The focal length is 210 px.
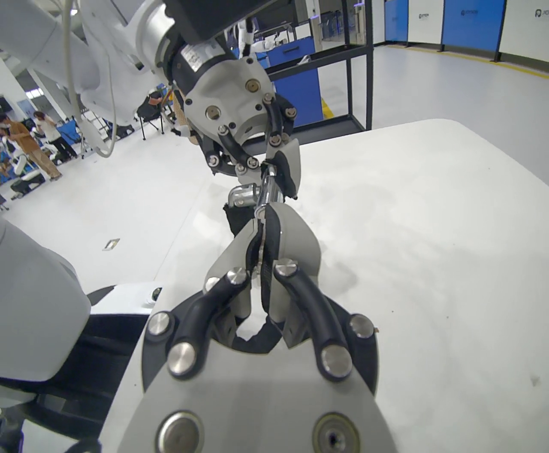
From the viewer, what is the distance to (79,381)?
47.4 cm

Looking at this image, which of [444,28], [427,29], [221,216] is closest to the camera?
[221,216]

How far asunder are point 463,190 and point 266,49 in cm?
309.9

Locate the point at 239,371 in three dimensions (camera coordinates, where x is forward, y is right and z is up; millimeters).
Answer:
(54, -8, -42)

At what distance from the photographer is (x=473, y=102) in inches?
77.38

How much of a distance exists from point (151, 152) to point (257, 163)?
3.612 metres

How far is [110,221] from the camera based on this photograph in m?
1.853

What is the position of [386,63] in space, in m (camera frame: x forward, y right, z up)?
(3.764, 2.358, 3.065)

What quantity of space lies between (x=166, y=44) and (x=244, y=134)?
9.7 cm

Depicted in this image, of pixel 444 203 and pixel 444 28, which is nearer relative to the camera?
pixel 444 203

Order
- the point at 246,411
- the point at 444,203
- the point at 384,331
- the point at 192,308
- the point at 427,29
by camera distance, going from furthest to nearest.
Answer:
the point at 427,29 → the point at 444,203 → the point at 384,331 → the point at 192,308 → the point at 246,411

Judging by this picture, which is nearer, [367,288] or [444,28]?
[367,288]

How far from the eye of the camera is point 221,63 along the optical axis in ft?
0.502

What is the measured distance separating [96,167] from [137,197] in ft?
7.144

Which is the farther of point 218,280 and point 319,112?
point 319,112

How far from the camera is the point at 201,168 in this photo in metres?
2.226

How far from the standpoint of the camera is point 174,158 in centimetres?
265.3

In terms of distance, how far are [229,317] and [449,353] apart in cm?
22.0

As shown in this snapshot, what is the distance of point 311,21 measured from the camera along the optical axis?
415.6 centimetres

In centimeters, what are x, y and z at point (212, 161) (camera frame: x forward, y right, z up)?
(17.0, -4.6, 4.7)

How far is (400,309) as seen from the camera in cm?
20.9

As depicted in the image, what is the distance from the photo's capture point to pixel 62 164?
4.222m

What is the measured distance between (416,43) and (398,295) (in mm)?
6293
